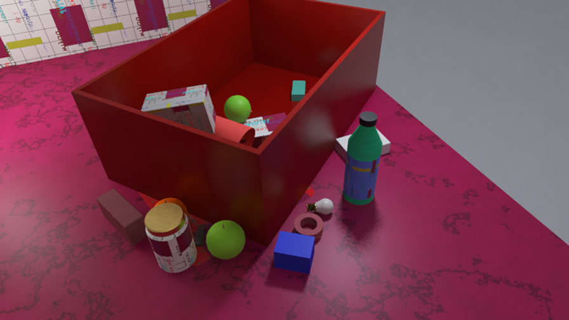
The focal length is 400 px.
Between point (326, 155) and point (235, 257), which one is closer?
point (235, 257)

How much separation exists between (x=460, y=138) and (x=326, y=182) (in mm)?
1389

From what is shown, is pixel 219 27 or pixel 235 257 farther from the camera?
pixel 219 27

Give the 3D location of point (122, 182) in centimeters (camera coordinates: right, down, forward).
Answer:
(-34.4, 4.8, 85.7)

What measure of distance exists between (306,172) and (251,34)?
1.904ft

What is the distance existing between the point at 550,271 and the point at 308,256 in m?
0.408

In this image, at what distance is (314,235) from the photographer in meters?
0.728

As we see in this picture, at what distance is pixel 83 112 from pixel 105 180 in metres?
0.180

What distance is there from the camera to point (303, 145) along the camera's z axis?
74.3 centimetres

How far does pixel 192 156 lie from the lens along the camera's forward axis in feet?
2.205

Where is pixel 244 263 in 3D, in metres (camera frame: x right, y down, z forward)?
(-0.070, 0.181, 0.706)

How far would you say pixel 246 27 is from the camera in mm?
1169

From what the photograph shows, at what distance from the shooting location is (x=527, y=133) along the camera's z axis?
2008 mm

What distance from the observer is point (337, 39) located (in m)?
1.075

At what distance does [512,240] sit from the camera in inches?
28.63

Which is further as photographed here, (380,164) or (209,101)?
(380,164)

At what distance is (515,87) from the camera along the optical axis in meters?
2.330
